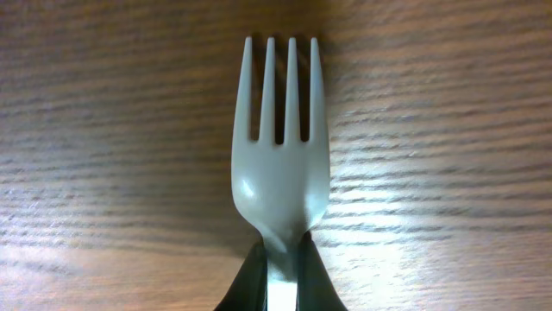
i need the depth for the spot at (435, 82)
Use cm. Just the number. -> 7.3
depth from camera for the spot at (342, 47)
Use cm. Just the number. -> 7.0
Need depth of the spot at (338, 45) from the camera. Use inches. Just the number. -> 2.7
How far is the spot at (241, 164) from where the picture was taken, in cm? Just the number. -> 7.6
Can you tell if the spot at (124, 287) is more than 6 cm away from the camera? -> yes
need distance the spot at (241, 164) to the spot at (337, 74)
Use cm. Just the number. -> 3.5
